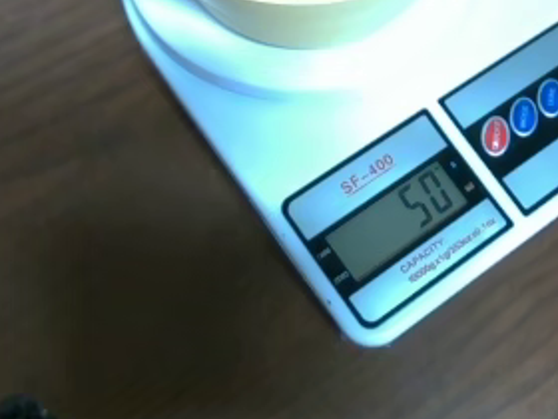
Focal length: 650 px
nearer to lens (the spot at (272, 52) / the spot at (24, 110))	The spot at (272, 52)
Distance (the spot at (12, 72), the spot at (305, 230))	14.7 centimeters
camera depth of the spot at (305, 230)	23.2 centimeters
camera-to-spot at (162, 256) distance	25.4 centimeters
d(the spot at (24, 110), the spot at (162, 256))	8.7 centimeters
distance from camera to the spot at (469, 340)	23.2 centimeters
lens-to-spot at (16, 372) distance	24.4 centimeters
